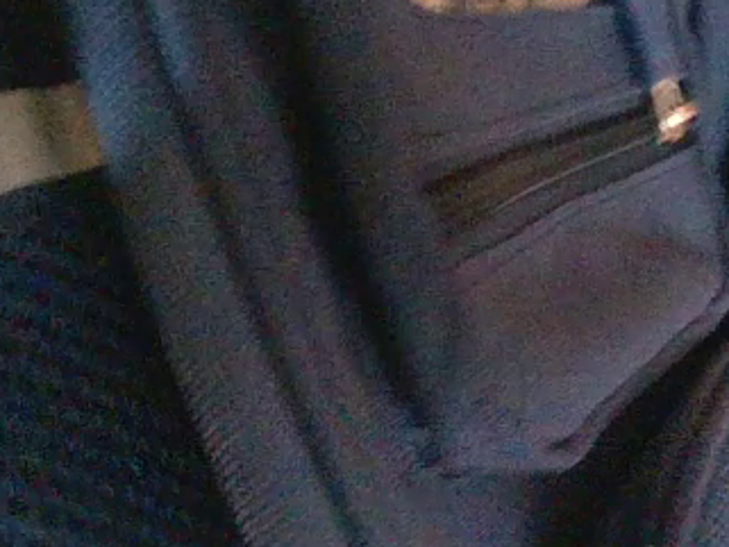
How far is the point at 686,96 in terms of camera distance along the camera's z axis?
7.33 inches

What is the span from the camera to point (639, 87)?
17.5 cm

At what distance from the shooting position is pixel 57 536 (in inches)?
3.84

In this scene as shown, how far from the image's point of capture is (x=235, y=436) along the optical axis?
0.343ft

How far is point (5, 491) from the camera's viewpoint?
3.74 inches

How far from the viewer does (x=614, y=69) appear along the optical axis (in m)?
0.170

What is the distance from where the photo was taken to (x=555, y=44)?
6.16 inches

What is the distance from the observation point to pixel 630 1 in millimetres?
171

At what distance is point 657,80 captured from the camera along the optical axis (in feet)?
0.583
